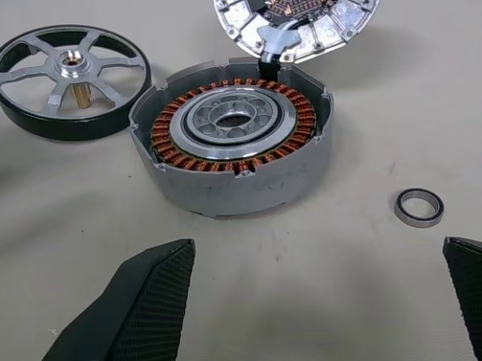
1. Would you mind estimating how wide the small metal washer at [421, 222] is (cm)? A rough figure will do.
Best guess: 2 cm.
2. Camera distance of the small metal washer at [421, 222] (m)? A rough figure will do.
Looks like 0.15 m.
